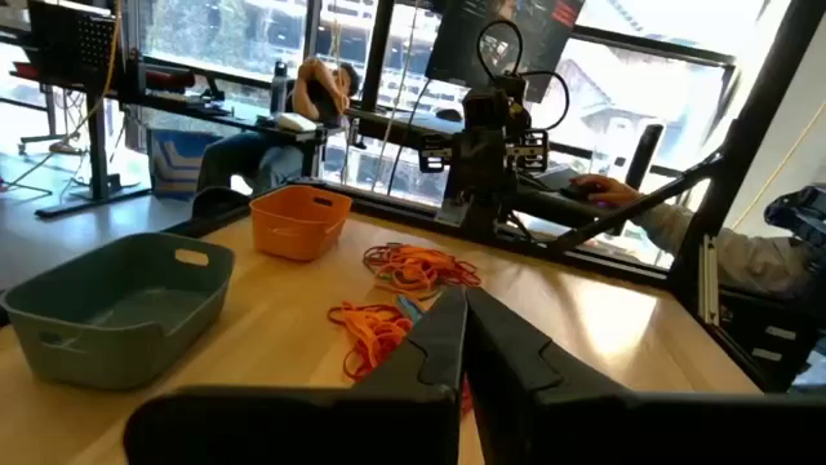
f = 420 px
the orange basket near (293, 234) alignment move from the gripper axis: 16.6cm to the left; 12.1cm down
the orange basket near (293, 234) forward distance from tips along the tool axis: 39.6cm
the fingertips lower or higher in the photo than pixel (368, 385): higher
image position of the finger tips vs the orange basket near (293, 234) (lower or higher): lower
